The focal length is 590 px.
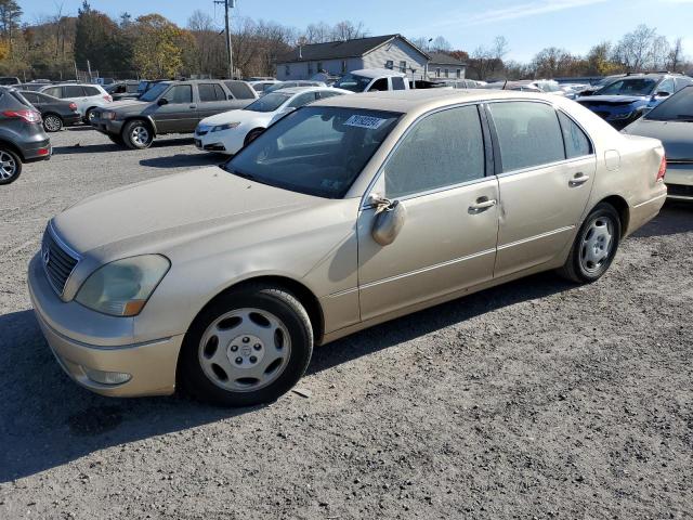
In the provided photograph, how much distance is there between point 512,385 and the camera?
11.5ft

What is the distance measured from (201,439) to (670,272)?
4.55m

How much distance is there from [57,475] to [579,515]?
234cm

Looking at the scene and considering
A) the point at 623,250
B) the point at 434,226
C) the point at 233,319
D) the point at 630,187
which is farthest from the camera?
the point at 623,250

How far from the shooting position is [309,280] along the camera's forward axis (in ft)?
10.6

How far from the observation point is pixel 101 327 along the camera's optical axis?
2766 mm

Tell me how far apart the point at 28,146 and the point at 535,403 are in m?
9.47

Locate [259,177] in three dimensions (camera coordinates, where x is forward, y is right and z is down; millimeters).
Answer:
(4012, -594, -565)

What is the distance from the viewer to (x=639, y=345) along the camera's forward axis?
4035mm

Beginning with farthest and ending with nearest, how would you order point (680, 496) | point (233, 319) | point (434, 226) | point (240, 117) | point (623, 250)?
point (240, 117)
point (623, 250)
point (434, 226)
point (233, 319)
point (680, 496)

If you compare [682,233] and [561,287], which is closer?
[561,287]

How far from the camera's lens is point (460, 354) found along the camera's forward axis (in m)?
3.87

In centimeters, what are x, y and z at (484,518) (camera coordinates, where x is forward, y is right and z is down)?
(247, 58, 108)

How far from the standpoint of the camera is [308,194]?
3.54 metres

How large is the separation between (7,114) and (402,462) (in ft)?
31.5

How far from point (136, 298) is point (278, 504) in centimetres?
114

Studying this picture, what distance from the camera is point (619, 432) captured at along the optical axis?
120 inches

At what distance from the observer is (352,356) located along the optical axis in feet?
12.6

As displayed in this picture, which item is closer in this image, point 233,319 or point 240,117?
point 233,319

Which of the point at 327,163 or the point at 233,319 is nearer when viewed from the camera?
the point at 233,319

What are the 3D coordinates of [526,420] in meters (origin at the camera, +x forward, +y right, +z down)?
(3.15, 0.97, 0.86)

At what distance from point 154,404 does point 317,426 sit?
94cm

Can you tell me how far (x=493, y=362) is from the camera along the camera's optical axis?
3.79 meters
